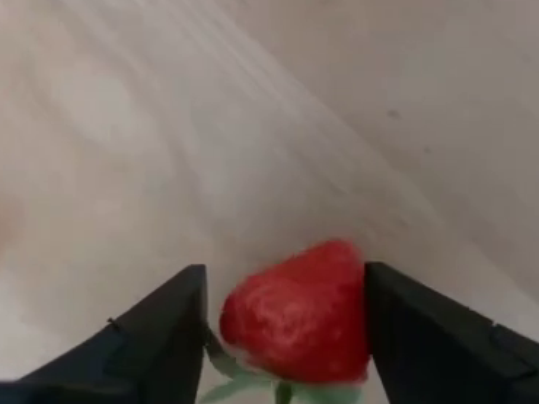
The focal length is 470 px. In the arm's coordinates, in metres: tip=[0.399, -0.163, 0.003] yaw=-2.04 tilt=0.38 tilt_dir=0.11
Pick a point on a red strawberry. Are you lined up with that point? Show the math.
Red strawberry: pixel (296, 320)
Spot straight below the gripper: (283, 283)
Gap right in the image ≈ 0.004 m
Gap up in the image ≈ -0.004 m
Image right, in the arm's axes = (cos(yaw), sin(yaw)) = (cos(-2.04), sin(-2.04)) = (-0.452, -0.892)
Image up, in the arm's axes = (-sin(yaw), cos(yaw)) = (0.892, -0.452)
Move = gap right × image right + gap up × image up = 0.004 × (-0.452, -0.892) + (-0.004) × (0.892, -0.452) = (-0.005, -0.002) m
Goal = tip + move = (0.399, -0.163) + (-0.005, -0.002) = (0.394, -0.165) m
Distance to move = √((-0.005)² + (-0.002)²) = 0.005 m
Lined up (within 0.02 m)? 0.005 < 0.02, so yes
